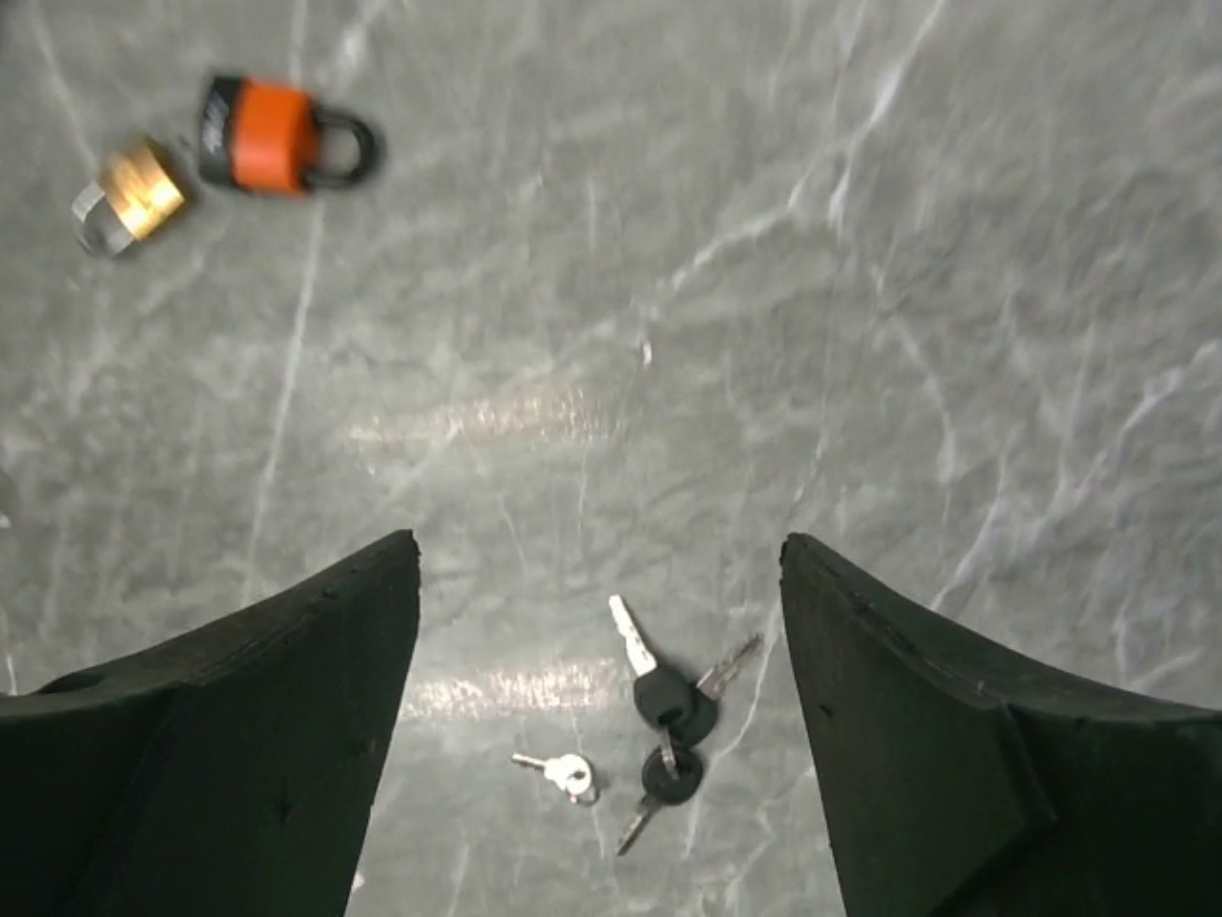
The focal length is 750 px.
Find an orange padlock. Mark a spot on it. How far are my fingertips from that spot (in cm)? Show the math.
Where the fingertips would meet: pixel (597, 548), depth ≈ 14.9 cm
Orange padlock: pixel (260, 128), depth ≈ 30.6 cm
Ahead = object depth - fingertip depth = 30.6 - 14.9 = 15.7 cm
Right of the fingertips ≈ -14.5 cm
Down from the fingertips ≈ -15.2 cm
Straight-line distance = √(ahead² + right² + down²) = √(15.7² + (-14.5)² + (-15.2)²) = 26.2 cm
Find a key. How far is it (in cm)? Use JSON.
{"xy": [669, 791], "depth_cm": 29.5}
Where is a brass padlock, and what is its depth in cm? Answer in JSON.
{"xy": [138, 191], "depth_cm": 33.1}
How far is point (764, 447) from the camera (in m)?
0.29
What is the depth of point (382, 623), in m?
0.13
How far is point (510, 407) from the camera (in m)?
0.31
